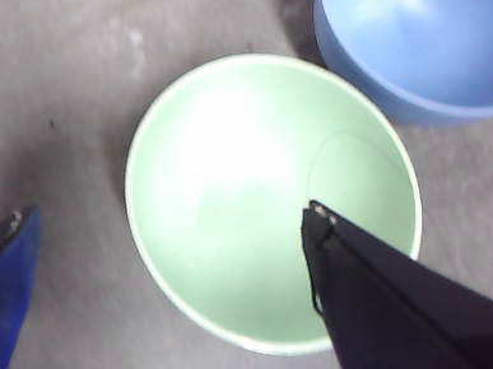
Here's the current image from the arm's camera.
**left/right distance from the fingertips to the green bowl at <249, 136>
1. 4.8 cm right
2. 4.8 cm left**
1

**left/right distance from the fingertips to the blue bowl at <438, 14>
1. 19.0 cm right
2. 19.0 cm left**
1

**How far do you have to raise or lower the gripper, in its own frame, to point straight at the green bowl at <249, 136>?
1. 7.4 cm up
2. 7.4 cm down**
2

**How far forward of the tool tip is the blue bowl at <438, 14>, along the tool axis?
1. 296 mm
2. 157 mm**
1

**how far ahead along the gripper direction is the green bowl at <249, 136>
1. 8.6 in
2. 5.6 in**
1

